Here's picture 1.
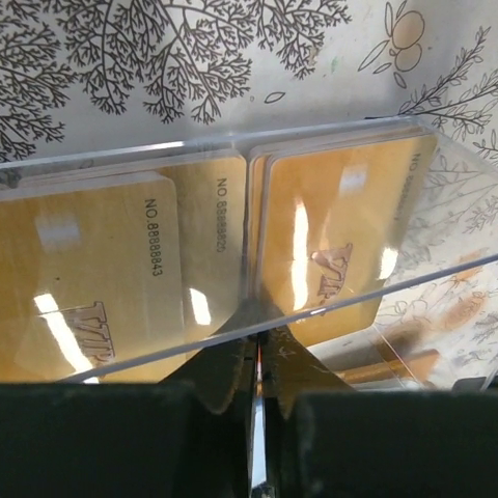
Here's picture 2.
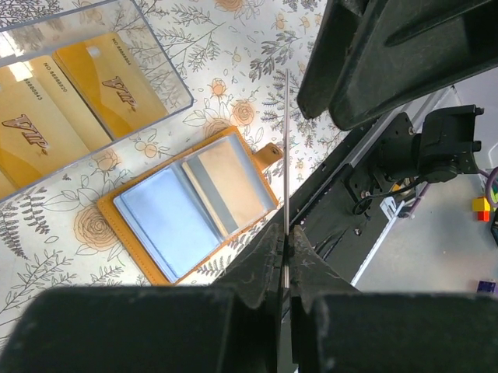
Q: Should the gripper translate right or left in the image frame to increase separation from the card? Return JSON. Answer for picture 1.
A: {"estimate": "left"}
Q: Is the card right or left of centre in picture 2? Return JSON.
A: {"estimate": "left"}
